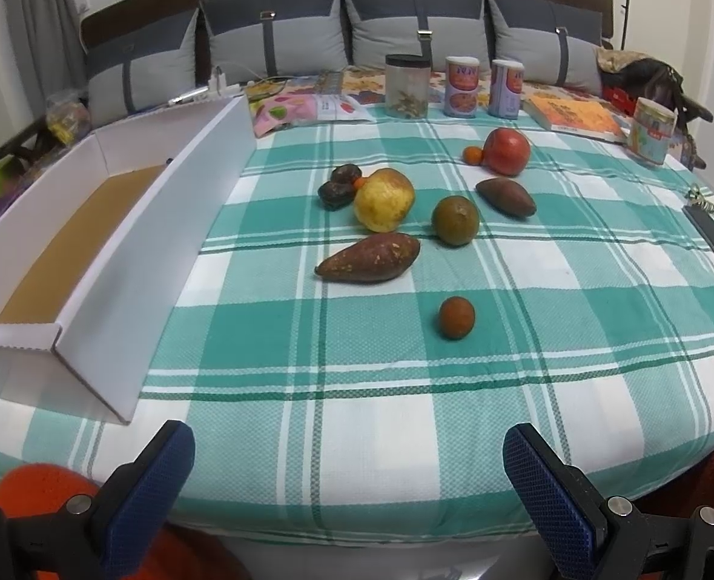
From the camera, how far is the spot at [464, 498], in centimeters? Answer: about 20.5 centimeters
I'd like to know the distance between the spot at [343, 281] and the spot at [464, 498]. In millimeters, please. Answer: about 211 millimeters
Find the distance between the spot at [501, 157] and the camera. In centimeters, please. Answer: about 45.6 centimeters
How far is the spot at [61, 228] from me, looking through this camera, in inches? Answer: about 18.2 inches
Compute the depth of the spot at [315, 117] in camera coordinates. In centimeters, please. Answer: about 62.3 centimeters
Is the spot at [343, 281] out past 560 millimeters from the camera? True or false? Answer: false
